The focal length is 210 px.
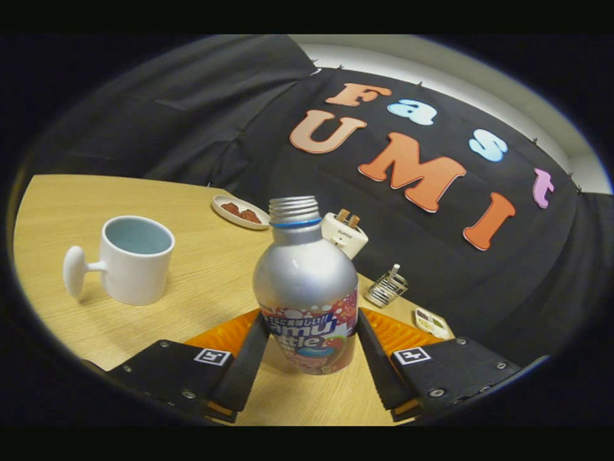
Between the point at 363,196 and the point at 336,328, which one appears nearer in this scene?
the point at 336,328

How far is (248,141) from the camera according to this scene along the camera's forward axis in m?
0.903

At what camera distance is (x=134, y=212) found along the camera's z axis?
12.37 inches

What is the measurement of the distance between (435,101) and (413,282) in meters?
0.924

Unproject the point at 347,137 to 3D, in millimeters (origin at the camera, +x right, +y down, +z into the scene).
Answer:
(168, -448, 787)

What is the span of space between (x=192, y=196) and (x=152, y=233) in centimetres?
43.7

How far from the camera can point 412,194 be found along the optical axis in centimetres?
71.3

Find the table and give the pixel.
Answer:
(84, 212)

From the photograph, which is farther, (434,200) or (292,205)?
(434,200)

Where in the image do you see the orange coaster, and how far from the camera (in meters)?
(224,333), 0.104 meters

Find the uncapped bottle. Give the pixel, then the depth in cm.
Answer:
[306, 282], 10.3 cm

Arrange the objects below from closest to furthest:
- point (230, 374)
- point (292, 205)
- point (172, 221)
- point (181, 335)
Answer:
point (230, 374) → point (292, 205) → point (181, 335) → point (172, 221)

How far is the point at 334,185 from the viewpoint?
82.4 centimetres

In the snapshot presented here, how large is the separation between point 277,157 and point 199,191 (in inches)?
16.51

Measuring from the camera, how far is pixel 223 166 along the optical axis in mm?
913

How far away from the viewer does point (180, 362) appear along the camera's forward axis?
5.9 cm

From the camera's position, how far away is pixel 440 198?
0.670m

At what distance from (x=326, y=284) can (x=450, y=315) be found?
920 mm

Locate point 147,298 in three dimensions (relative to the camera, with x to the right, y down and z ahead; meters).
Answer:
(-0.172, 0.081, 0.165)

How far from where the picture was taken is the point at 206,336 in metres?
0.097

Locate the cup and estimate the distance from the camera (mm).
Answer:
(132, 258), 132 mm
